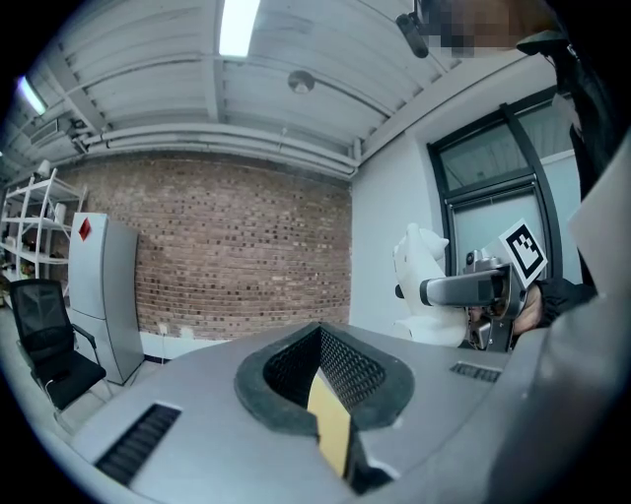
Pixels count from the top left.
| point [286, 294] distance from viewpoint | 1.6 m |
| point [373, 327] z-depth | 1.5 m |
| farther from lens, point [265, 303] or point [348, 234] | point [348, 234] |
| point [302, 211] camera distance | 1.8 m |
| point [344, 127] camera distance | 1.5 m |
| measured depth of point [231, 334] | 1.4 m |
